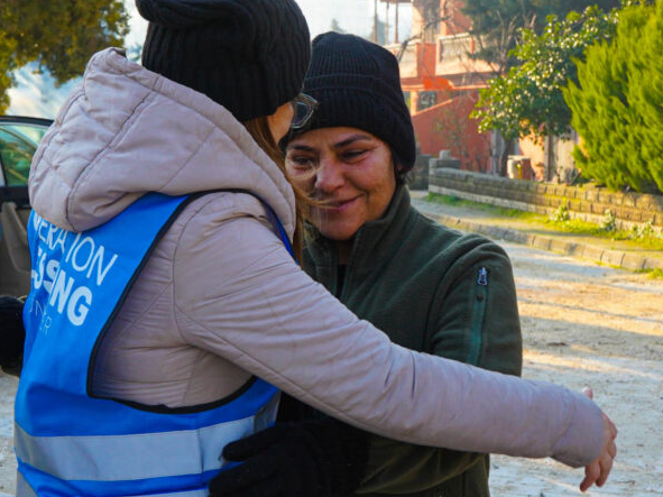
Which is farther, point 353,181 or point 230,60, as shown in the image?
point 353,181

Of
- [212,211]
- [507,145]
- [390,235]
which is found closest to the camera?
[212,211]

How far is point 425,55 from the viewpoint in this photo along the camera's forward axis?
1608 inches

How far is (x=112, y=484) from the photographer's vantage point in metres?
1.74

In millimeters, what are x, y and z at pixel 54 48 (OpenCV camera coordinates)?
(-3364, -2426, 14863)

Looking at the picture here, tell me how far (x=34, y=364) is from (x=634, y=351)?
8.73m

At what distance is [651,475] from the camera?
629 cm

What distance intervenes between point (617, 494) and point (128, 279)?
472 centimetres

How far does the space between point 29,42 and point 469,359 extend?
43.1ft

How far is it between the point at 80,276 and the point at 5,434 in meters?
5.13

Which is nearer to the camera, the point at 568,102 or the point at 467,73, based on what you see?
the point at 568,102

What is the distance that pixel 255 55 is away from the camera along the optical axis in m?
1.81

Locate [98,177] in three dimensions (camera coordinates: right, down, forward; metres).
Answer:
(-0.32, -0.10, 1.71)

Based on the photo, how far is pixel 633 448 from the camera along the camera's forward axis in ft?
22.5

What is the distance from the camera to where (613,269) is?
1555cm

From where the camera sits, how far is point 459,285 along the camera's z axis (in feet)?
7.36

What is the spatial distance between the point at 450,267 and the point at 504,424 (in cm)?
49

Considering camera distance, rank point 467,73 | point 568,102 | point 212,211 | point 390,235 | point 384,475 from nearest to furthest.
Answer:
1. point 212,211
2. point 384,475
3. point 390,235
4. point 568,102
5. point 467,73

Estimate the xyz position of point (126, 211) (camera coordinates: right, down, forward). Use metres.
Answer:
(-0.29, -0.05, 1.73)

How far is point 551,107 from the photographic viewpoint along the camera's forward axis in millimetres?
22257

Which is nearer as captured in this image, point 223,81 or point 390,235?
point 223,81

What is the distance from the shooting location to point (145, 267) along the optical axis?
1693 millimetres

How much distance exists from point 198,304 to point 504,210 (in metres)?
21.7
